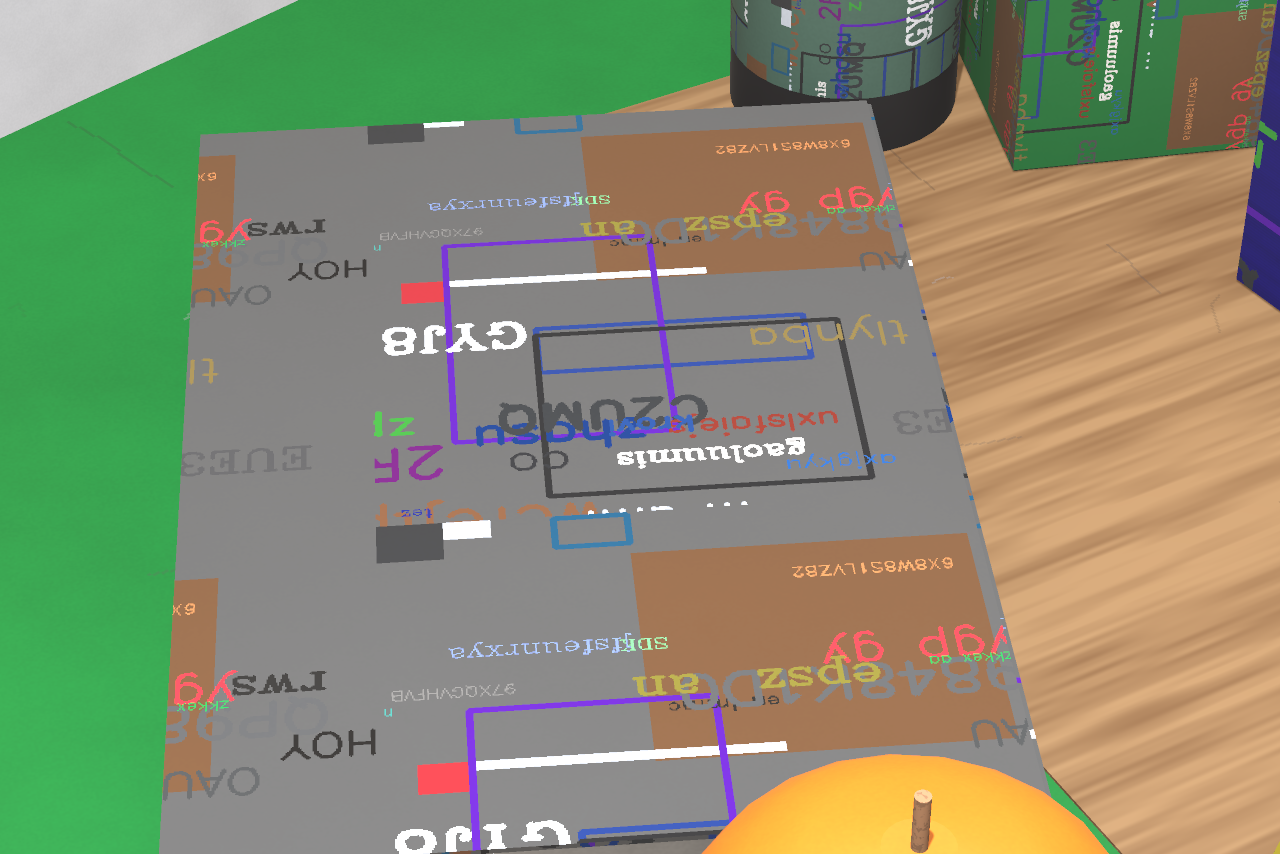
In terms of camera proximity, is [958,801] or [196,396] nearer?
[958,801]

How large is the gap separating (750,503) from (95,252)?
17.9cm

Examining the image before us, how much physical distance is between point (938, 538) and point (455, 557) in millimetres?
88

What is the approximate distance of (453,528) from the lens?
542mm

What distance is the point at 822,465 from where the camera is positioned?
55.5 cm

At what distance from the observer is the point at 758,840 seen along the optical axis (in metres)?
0.426

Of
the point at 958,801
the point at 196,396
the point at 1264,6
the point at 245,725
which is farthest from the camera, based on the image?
the point at 1264,6

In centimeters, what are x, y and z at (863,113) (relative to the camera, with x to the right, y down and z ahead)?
(4.9, -6.8, 64.8)

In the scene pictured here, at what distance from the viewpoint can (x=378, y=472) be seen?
555 mm

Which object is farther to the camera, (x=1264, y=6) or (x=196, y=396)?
(x=1264, y=6)

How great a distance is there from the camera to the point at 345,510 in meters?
0.546

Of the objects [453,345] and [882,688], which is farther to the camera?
[453,345]

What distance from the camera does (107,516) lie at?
1.901 feet

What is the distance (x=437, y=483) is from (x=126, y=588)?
64mm

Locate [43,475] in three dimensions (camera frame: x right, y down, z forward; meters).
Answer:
(-0.118, 0.010, 0.589)

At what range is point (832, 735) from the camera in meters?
0.501

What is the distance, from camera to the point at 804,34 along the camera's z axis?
2.152 feet

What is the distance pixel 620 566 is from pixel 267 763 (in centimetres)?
7.6

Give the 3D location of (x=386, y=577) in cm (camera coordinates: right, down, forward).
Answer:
(-4.5, 2.7, 53.2)

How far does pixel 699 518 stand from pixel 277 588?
7.8cm

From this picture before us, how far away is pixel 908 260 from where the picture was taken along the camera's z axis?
607 mm

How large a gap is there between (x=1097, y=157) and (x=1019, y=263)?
1.69 inches

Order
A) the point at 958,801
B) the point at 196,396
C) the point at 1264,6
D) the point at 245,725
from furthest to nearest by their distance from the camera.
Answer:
the point at 1264,6, the point at 196,396, the point at 245,725, the point at 958,801
